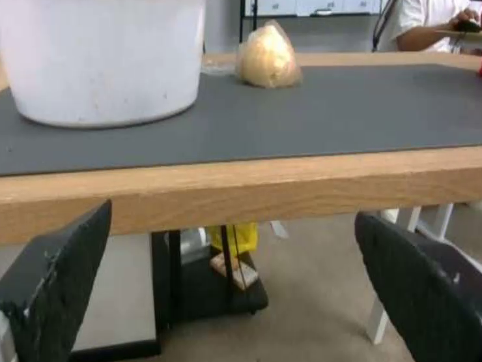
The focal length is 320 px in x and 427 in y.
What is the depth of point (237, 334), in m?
1.201
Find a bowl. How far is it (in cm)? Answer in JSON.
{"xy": [98, 50], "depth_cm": 25.8}
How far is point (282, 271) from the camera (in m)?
1.492
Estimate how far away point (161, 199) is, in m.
0.216
